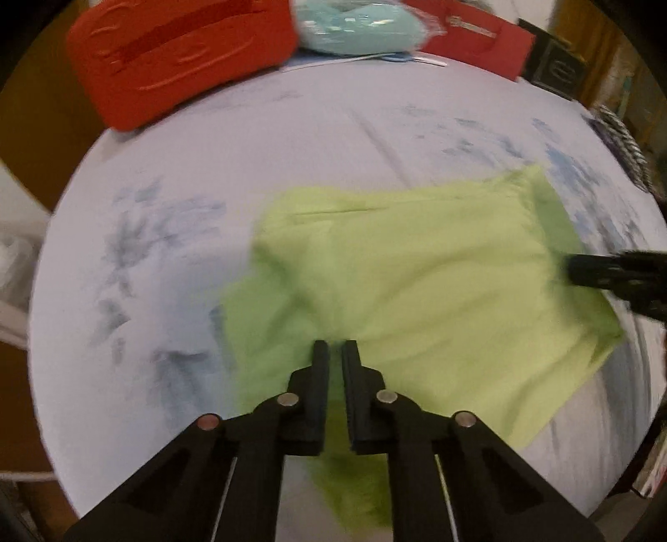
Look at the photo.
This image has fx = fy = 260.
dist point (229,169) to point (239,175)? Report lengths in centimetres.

roughly 1.5 centimetres

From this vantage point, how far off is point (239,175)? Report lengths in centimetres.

Looks like 18.9 centimetres.

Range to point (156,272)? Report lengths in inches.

Roughly 6.3 inches from the viewpoint.

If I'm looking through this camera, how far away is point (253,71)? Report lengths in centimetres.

Close to 25.6 centimetres.

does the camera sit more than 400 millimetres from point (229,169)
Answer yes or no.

No.

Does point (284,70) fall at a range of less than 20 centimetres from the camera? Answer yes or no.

No.

